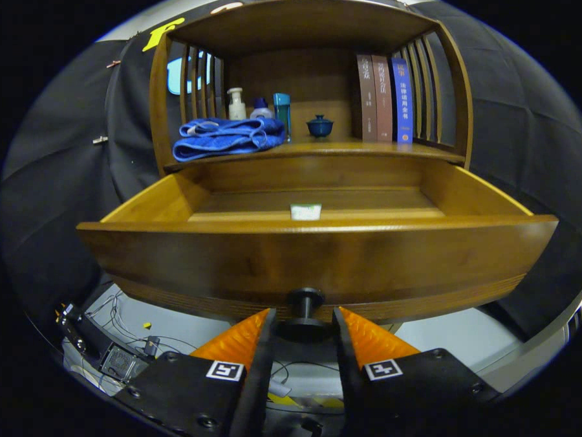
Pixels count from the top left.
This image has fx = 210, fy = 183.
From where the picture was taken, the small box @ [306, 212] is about 343 mm away.
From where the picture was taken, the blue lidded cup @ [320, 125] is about 473 mm away.
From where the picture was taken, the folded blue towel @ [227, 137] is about 310 mm away.
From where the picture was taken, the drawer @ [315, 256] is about 131 mm away.
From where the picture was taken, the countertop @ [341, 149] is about 286 mm away.
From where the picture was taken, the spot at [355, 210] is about 357 mm away.
